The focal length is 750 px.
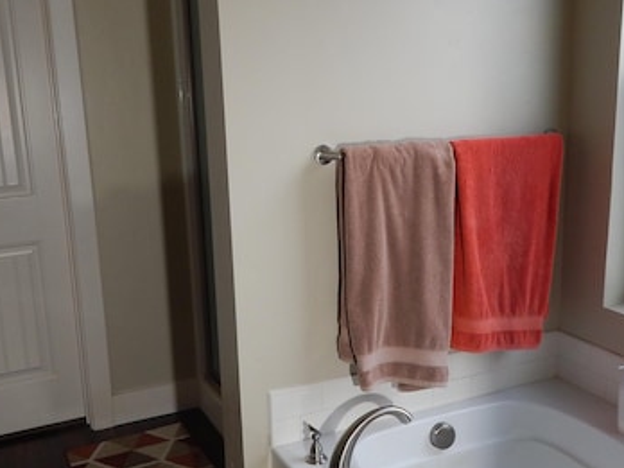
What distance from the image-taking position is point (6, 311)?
118 inches

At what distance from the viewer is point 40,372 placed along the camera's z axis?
309cm

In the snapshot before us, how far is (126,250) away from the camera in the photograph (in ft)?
10.2

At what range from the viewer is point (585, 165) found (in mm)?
2269

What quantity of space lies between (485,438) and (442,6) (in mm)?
1290

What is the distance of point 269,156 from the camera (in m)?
1.91

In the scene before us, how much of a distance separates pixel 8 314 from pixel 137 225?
62 centimetres

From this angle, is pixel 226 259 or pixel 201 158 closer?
pixel 226 259

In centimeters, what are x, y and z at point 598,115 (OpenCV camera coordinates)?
(85, -35, 221)

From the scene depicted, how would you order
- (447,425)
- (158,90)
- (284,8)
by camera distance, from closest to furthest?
(284,8) → (447,425) → (158,90)

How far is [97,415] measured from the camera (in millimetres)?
3145

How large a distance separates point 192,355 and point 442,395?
1373 mm

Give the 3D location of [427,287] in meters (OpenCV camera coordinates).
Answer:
(0.32, 0.15, 2.04)

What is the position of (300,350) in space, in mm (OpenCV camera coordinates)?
(-32, 320, 2050)

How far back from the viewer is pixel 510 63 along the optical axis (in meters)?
2.22

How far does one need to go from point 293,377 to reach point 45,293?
142cm

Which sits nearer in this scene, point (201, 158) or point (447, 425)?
point (447, 425)

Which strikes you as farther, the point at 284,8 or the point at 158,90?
the point at 158,90

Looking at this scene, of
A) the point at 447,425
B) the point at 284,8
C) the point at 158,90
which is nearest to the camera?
the point at 284,8

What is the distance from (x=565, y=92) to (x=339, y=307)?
99cm

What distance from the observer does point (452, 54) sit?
6.95 feet

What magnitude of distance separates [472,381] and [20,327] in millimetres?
1812

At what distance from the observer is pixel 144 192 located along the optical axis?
3.09 metres
